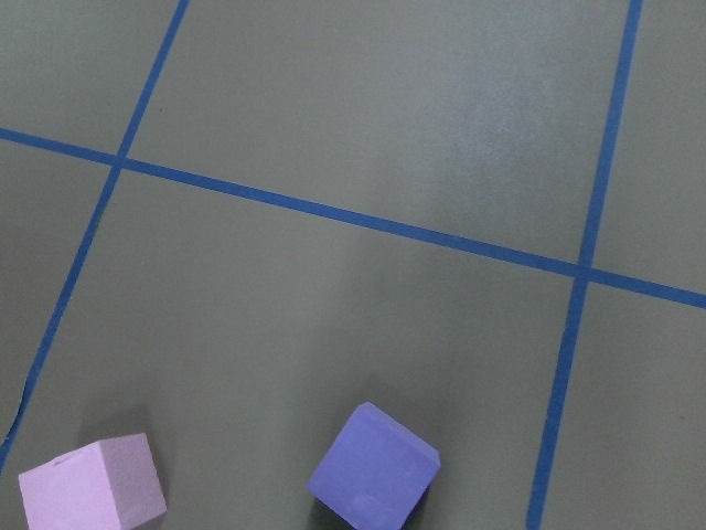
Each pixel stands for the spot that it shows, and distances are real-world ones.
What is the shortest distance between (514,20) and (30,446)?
1.749 feet

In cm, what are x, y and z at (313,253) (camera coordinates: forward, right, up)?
(41.0, -3.2, 0.8)

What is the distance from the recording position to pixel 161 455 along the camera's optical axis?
391 mm

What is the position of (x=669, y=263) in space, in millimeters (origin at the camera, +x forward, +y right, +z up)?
(371, 231, 0)

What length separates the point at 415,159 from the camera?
0.417 metres

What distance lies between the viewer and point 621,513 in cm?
34.0

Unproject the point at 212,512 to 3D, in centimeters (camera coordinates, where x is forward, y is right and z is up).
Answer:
(37.7, -10.4, -18.5)

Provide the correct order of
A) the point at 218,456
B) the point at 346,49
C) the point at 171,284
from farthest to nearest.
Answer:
the point at 346,49
the point at 171,284
the point at 218,456

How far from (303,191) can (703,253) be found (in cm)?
30.6

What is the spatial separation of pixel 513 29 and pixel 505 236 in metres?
0.183

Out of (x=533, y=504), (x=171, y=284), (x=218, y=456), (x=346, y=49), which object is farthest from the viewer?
(x=346, y=49)

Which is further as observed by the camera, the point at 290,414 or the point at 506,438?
the point at 290,414

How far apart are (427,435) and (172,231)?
26.5cm

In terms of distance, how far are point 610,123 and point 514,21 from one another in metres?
0.120

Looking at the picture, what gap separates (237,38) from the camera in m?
0.469

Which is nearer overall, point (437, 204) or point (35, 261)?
point (437, 204)

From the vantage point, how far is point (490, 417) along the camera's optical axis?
0.365 metres

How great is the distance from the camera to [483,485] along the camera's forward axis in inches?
14.00

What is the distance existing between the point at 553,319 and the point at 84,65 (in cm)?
47.9

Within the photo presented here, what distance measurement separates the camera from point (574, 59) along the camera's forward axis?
1.370 ft

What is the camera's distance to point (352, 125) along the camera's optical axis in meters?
0.432

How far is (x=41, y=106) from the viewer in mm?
483

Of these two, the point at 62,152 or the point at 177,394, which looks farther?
the point at 62,152
